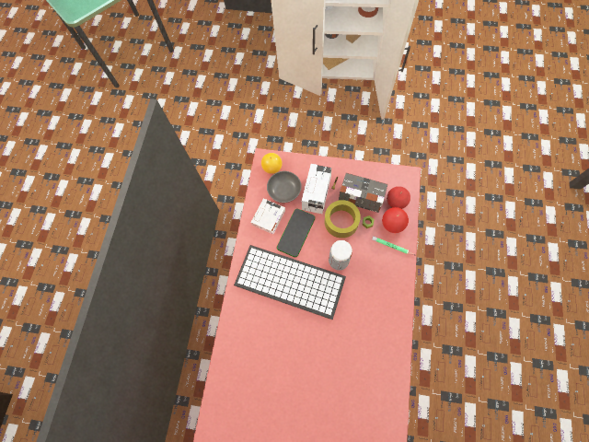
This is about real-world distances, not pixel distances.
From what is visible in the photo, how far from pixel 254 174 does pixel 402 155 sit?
41.08 inches

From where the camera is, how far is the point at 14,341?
5.931 ft

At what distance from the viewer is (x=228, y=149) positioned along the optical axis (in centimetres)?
211.6

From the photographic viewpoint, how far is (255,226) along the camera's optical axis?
1.233 meters

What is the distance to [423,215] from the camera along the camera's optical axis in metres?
1.946

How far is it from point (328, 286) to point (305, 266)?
0.292 ft

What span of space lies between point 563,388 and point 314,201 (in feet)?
4.523

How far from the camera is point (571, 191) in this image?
6.440 feet

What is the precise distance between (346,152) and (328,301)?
1.126m

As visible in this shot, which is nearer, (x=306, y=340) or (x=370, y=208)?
(x=306, y=340)

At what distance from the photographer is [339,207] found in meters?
1.225

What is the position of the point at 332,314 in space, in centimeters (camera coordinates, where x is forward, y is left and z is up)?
(112.5, -10.7, -26.2)

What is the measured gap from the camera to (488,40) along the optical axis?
2.305 m

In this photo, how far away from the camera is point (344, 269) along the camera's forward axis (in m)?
1.183

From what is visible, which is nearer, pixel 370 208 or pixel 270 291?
pixel 270 291

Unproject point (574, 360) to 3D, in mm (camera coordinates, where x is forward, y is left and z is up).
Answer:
(1694, -1184, -589)

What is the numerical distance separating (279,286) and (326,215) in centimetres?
25.0

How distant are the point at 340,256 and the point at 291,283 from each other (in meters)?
0.174

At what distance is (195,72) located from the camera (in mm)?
2304

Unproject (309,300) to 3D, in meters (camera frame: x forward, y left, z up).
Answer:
(1.138, -0.043, -0.226)
